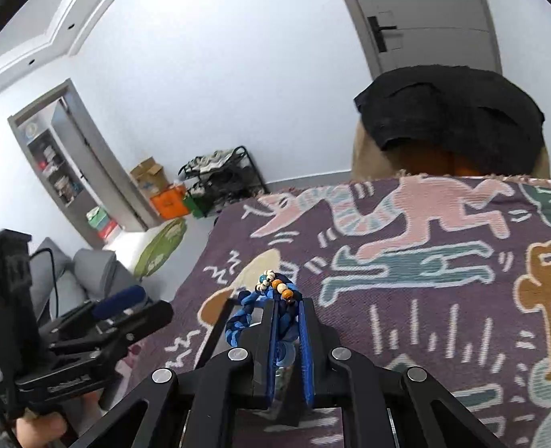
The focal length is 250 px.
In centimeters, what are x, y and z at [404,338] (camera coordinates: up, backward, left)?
(-11.6, -21.0, -13.3)

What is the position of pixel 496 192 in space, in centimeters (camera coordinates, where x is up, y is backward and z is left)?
(5.8, -26.7, -33.9)

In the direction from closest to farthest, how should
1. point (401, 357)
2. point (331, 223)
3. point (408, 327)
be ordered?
point (401, 357)
point (408, 327)
point (331, 223)

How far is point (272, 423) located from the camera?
191mm

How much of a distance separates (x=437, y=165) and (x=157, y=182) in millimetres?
2402

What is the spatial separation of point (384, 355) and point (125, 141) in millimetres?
2773

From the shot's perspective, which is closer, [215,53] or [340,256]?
[340,256]

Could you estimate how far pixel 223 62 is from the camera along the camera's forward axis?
142.1 cm

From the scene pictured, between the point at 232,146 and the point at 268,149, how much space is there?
0.297 metres

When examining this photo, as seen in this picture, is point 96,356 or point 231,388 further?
point 96,356

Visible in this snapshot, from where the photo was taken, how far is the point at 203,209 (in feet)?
7.267

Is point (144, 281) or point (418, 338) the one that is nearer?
point (418, 338)

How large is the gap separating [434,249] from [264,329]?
280 millimetres

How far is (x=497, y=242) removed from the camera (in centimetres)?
22.8

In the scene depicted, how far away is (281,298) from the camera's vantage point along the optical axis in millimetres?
117

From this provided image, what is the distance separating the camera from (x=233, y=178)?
185.9 cm

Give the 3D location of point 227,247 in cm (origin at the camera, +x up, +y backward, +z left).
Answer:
(-4.2, -44.8, 8.9)

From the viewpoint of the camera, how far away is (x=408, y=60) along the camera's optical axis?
3.454 ft

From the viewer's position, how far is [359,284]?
285 millimetres

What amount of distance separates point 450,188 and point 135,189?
2783 mm

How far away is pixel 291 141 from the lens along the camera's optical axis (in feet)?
5.665

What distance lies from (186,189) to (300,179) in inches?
39.44

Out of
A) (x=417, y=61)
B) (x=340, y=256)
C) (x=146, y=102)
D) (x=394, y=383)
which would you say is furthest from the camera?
(x=146, y=102)
